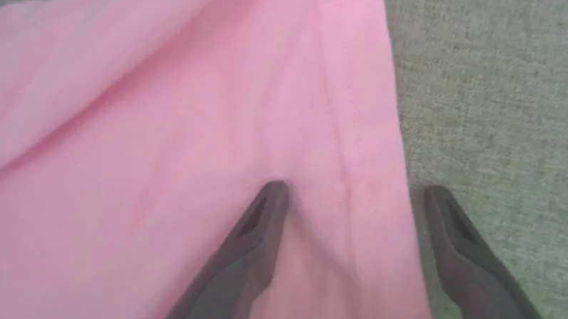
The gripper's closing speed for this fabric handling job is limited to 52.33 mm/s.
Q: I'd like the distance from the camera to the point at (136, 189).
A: The camera is 11.6 cm from the point at (136, 189).
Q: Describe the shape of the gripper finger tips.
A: The finger tips are narrow and rounded, widening towards the bottom of the photo.
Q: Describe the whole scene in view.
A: A piece of pink fabric with a stitched edge lies across a grey-green woven surface, with a fold at the upper left. Two dark gripper fingers reach in from the bottom of the view, one over the fabric and the other over the bare surface. The picture is slightly blurry.
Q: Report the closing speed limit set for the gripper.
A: The gripper's closing speed limit is 52.33 mm/s.
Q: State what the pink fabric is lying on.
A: The pink fabric is lying on a grey-green surface with a woven texture.
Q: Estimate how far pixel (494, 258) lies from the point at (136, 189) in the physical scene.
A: ~10.2 cm
